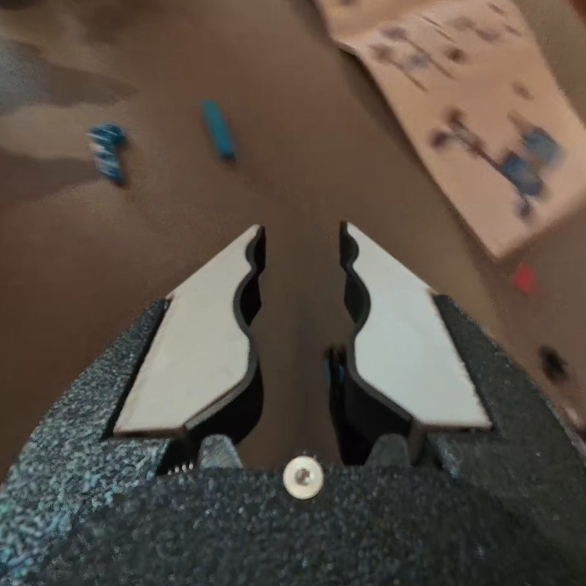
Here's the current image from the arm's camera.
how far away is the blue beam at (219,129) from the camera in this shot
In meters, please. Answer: 0.195 m.
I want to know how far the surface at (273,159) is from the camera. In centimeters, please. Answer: Roughly 20.4 cm.
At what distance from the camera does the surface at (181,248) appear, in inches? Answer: 7.6 in or so.
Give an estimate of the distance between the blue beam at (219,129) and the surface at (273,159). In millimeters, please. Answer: Around 36 mm, point to point.
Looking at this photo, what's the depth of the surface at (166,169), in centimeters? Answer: Looks like 19.7 cm.
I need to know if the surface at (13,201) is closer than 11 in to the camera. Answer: Yes
